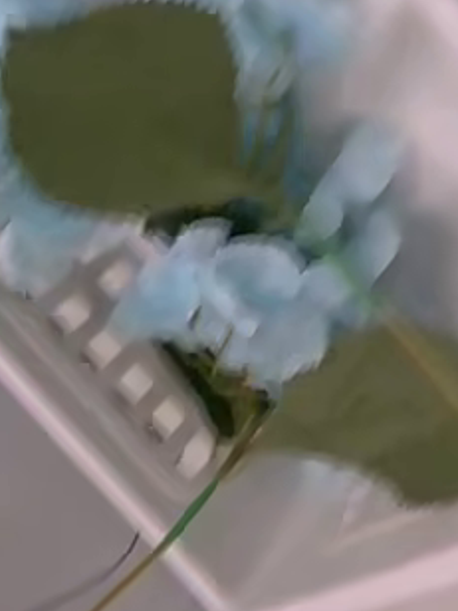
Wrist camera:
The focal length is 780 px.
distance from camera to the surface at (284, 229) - 0.312 m
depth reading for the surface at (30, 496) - 1.964 m
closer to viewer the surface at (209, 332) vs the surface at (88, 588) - The surface at (209, 332)
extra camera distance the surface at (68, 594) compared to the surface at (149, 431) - 1.451 m
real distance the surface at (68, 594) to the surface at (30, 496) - 0.246 m
